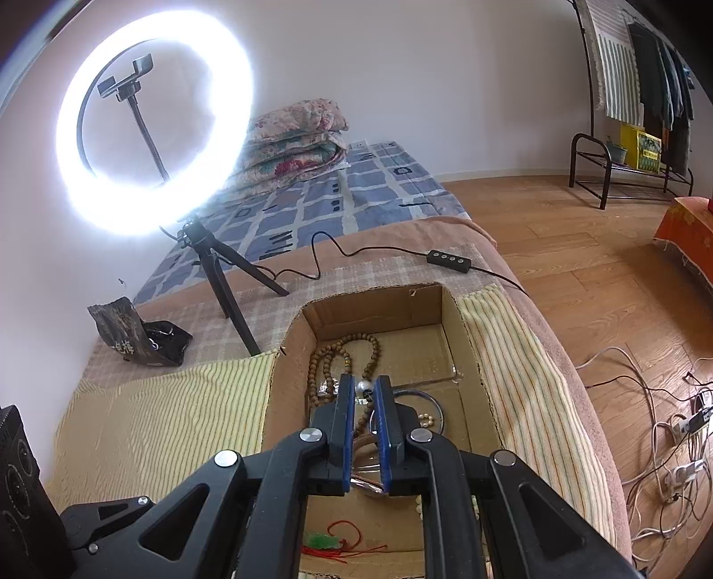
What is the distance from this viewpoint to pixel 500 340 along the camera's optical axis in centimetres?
27.5

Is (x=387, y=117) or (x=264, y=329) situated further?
(x=387, y=117)

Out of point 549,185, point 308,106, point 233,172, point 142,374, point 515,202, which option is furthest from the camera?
point 549,185

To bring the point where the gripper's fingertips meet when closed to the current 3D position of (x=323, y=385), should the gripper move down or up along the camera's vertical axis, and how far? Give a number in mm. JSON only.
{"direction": "down", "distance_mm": 44}

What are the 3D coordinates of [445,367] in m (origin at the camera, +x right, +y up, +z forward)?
(0.088, -0.059, 0.266)

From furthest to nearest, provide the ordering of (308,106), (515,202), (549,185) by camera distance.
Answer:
(549,185), (515,202), (308,106)

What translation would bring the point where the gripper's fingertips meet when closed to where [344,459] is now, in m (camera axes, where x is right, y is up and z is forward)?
(-0.005, -0.007, -0.058)

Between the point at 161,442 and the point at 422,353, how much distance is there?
0.364 metres

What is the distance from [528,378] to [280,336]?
0.313 meters

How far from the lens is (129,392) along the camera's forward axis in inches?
13.59

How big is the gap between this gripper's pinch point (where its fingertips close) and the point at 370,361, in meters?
0.159

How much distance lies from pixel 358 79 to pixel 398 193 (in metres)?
0.956

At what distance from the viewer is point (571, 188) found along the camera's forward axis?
1.183 m

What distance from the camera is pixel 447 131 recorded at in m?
1.257

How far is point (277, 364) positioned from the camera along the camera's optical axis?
0.250m

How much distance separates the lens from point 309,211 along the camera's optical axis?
72.8cm

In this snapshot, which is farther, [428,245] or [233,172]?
[233,172]

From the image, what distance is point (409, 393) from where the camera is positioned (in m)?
0.257

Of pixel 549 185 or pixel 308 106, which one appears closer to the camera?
pixel 308 106

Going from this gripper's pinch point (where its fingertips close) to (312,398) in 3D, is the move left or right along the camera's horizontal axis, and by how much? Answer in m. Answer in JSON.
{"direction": "left", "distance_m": 0.049}

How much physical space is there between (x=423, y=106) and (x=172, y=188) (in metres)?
1.458

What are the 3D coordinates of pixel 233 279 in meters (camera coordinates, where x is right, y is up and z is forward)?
(-0.255, 0.061, 0.514)

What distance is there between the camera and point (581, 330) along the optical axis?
0.585 meters

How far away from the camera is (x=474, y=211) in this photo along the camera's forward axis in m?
1.152

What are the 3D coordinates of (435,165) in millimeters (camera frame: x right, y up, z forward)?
(449, 852, 1407)

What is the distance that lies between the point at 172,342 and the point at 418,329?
381 millimetres

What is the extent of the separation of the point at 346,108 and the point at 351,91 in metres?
0.105
